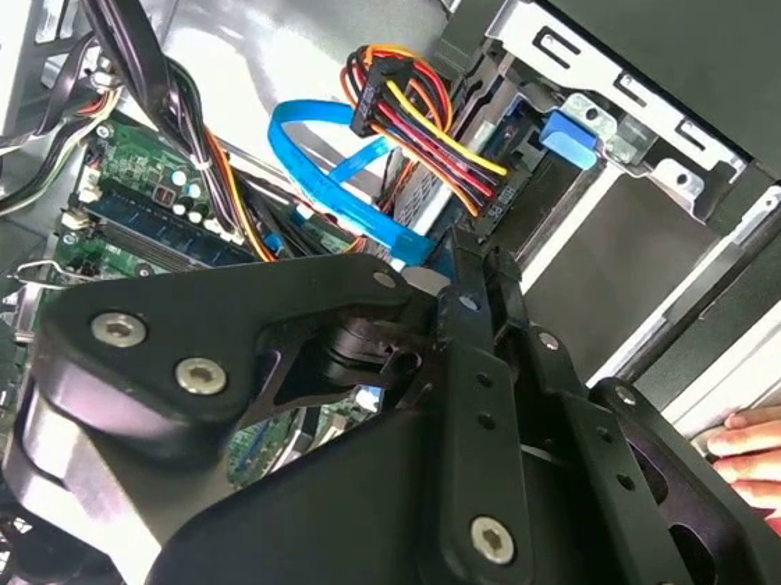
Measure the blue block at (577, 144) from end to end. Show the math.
True span ≈ 1.8 cm
Endpoints: (546, 125), (598, 158)
Apparent span = √((598 - 546)² + (158 - 125)²) = 62 px
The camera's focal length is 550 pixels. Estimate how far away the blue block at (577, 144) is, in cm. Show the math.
Depth = focal length · true span / apparent span = 550 · 1.8 / 62 = 16.0 cm
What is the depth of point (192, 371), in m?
0.072
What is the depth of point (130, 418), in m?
0.067
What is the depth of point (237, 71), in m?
0.295
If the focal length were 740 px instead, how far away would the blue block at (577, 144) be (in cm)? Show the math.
Depth = focal length · true span / apparent span = 740 · 1.8 / 62 = 21.5 cm
